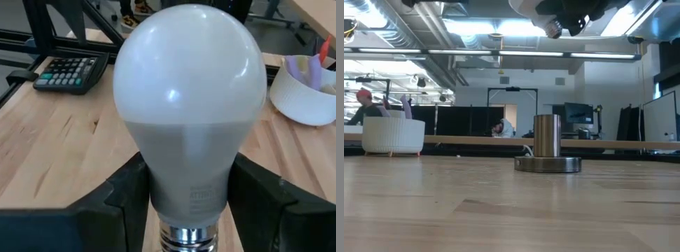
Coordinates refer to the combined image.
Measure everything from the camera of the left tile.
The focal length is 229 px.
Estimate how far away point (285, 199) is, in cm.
6.1
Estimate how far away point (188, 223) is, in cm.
9.1
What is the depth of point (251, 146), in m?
0.431
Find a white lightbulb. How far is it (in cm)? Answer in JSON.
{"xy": [188, 105], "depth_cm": 6.6}
